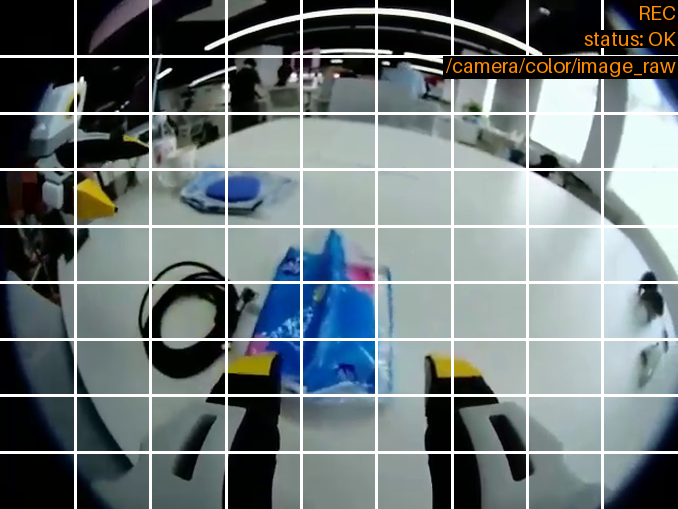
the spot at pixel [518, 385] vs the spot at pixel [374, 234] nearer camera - the spot at pixel [518, 385]
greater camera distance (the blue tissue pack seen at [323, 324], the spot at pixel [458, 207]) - the spot at pixel [458, 207]
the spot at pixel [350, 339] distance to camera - 5.7 inches
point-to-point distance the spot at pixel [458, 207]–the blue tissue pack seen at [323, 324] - 12.4 inches
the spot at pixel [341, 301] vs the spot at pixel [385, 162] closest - the spot at pixel [341, 301]
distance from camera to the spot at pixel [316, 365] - 5.0 inches
